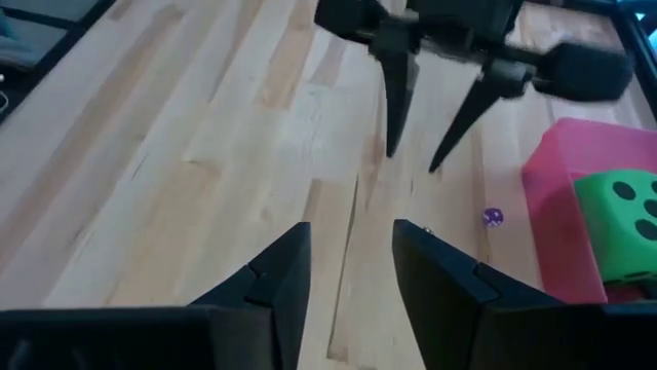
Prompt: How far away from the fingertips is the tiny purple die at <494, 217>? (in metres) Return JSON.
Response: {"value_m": 0.254}

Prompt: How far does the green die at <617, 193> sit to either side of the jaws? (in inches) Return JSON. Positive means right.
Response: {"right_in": 8.4}

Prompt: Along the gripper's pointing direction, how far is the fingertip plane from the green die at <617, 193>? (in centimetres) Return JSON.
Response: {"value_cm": 14.0}

